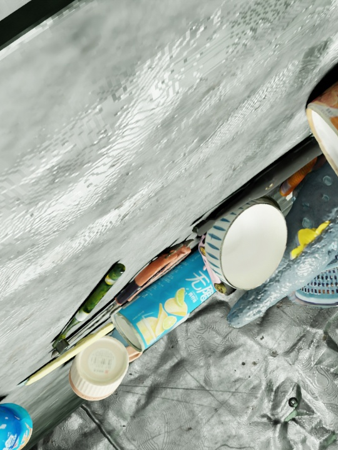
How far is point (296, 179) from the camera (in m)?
0.914
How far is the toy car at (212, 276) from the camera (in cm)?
81.0
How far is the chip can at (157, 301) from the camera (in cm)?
84.5
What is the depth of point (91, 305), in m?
0.592
